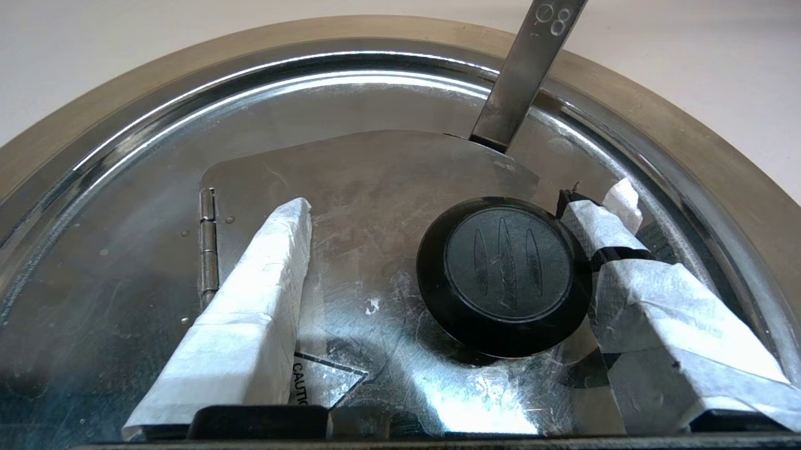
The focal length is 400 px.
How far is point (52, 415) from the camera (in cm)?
10.8
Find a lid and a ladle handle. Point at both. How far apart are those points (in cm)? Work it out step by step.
Lid: at (375, 163), depth: about 14.4 cm
Ladle handle: at (525, 69), depth: about 13.5 cm
Gap in the image plane: about 5.9 cm
Depth gap = 14.4 - 13.5 = 0.9 cm
Distance = sqrt(gap in the image plane^2 + depth gap^2) = sqrt(5.9^2 + 0.9^2) = 6.0 cm
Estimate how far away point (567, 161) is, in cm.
15.3
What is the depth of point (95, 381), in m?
0.11
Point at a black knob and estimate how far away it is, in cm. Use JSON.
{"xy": [507, 269], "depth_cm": 9.8}
